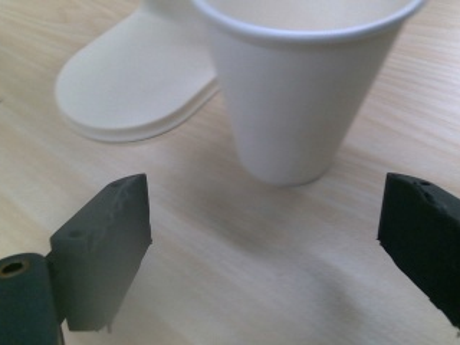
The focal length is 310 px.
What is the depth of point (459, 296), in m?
0.067
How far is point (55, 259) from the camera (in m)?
0.063
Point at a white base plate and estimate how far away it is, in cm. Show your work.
Location: (132, 86)
Edge pixels: (75, 125), (197, 39)
Size in the image = √((197 − 75)² + (125 − 39)²) = 149 px
Real size ≈ 10.3 cm
Depth = focal length × real size ÷ size in the image = 310 × 10.3 ÷ 149 = 21.4 cm
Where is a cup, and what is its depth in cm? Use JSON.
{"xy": [299, 92], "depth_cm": 9.9}
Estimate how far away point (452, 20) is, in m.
0.230
